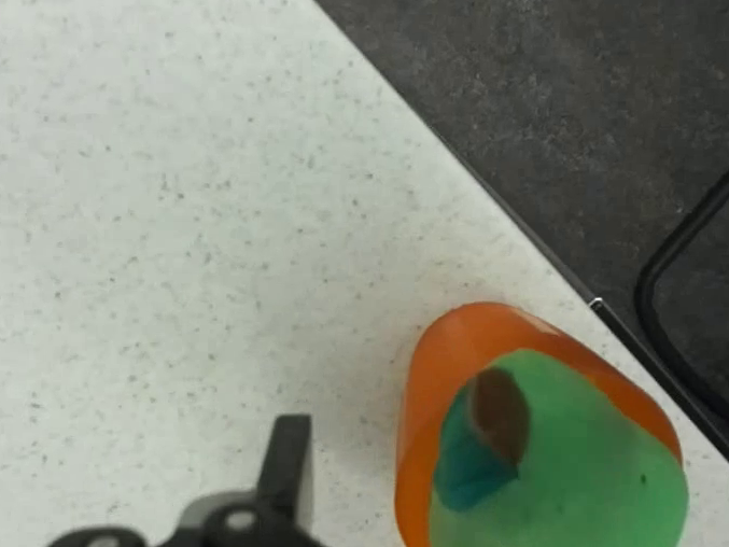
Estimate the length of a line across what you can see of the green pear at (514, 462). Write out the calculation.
True span ~ 7.1 cm
Opposite edges: (396, 462), (682, 462)
Apparent span = 682 - 396 = 286 px
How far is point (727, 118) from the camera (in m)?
1.144
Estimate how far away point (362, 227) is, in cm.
26.2
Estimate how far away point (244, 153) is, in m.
0.250
